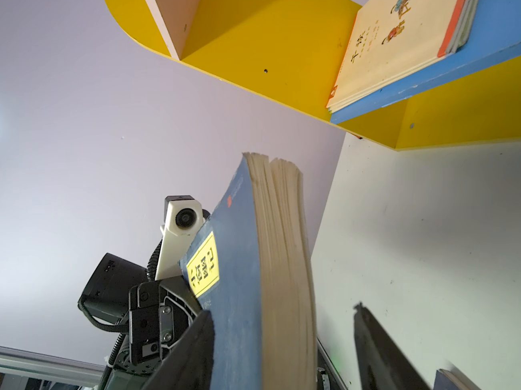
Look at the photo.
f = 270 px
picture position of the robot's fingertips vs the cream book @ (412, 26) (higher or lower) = lower
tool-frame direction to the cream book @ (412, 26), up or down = up
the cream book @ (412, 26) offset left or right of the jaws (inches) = right 5.0
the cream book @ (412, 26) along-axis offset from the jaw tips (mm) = 234
